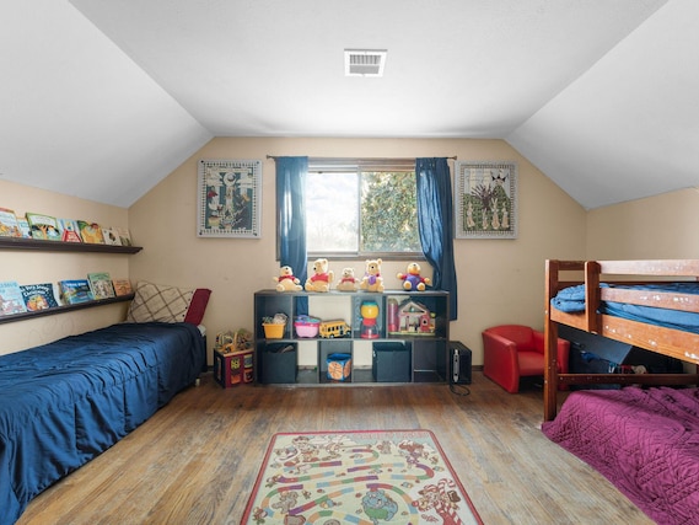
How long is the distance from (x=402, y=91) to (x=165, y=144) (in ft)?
7.01

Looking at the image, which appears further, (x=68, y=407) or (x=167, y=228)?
(x=167, y=228)

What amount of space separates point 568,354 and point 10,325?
14.0 ft

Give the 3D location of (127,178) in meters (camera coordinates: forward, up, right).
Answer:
(3.15, 0.77, -2.05)

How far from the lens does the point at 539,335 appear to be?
3293 mm

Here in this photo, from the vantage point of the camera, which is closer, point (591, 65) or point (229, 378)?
point (591, 65)

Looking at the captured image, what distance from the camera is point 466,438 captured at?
2192 millimetres

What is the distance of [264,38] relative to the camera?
1985mm

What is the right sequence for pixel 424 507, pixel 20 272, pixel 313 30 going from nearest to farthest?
pixel 424 507 < pixel 313 30 < pixel 20 272

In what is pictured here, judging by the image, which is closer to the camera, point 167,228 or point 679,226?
point 679,226

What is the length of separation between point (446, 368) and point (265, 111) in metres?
2.77

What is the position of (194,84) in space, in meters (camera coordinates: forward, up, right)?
(2.49, 1.30, -1.13)

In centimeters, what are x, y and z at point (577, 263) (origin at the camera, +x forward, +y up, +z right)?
(218, -1, 149)

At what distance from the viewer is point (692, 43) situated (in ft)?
5.50

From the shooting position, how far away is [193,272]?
11.4ft

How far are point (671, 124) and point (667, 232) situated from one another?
3.10 feet

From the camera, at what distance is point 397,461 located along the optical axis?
193 cm

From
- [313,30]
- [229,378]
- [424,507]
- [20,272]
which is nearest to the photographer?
[424,507]

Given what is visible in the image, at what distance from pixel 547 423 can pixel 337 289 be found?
1941 mm

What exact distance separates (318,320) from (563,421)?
6.67 ft

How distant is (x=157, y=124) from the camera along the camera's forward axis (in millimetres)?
2833

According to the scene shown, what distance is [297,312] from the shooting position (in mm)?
3354

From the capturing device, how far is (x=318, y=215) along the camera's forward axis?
3528 mm
